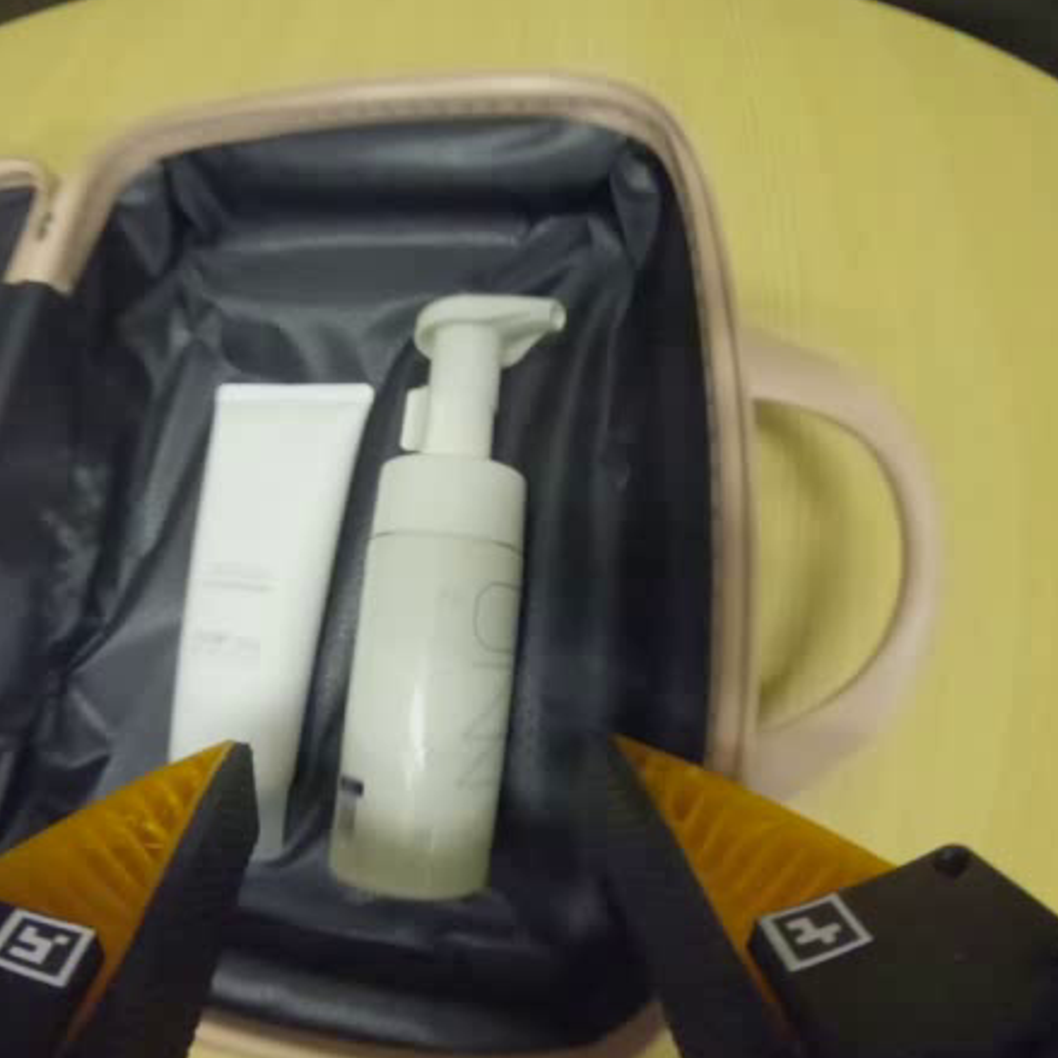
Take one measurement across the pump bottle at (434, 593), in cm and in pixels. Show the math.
Real size ≈ 4.0 cm
Endpoints: (360, 584), (518, 605)
Size in the image = √((518 − 360)² + (605 − 584)²) = 159 px
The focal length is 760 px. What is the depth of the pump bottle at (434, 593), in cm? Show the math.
Distance from the camera = focal length × real size / size in the image = 760 × 4.0 / 159 = 19.1 cm
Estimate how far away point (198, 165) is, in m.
0.278
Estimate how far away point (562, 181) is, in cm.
24.8
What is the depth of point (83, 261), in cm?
26.0
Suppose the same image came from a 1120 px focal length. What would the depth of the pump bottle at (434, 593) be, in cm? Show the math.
Distance from the camera = focal length × real size / size in the image = 1120 × 4.0 / 159 = 28.2 cm
